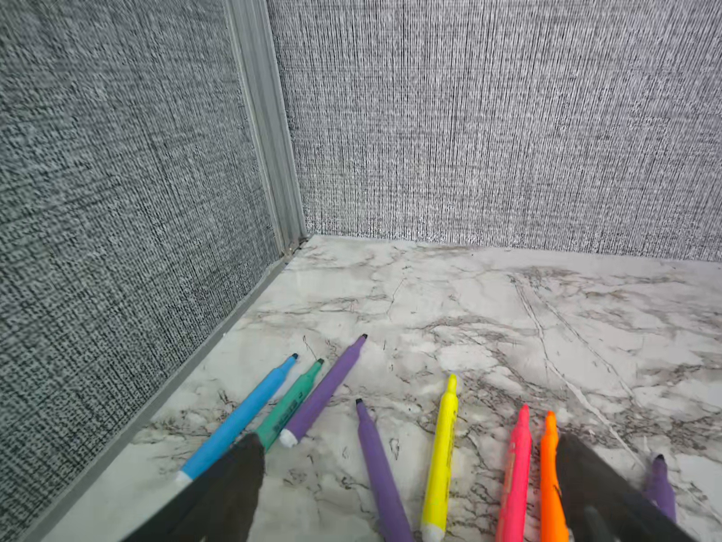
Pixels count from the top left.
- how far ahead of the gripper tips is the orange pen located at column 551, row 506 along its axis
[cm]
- Approximately 4.9 centimetres.
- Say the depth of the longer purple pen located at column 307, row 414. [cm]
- Maybe 24.2 centimetres.
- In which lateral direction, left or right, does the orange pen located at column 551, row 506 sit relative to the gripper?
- Right, as far as I can tell.
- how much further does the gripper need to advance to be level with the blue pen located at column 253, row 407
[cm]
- 11.4 centimetres ahead.
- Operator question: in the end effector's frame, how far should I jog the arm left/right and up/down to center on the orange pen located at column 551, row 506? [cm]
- The in-plane displacement from the gripper axis to the orange pen located at column 551, row 506 amounts to 9.3 centimetres to the right and 12.3 centimetres down.
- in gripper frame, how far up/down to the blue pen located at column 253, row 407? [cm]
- The up/down offset of the blue pen located at column 253, row 407 from the tool axis, in the gripper's frame, is 11.4 centimetres down.
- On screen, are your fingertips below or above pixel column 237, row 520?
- In the picture, the fingertips are above pixel column 237, row 520.
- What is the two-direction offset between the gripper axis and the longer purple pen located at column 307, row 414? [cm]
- The alignment correction needed for the longer purple pen located at column 307, row 414 in the tool frame is 7.9 centimetres to the left and 11.4 centimetres down.
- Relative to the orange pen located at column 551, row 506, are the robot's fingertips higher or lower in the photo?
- The robot's fingertips are higher in the photo.
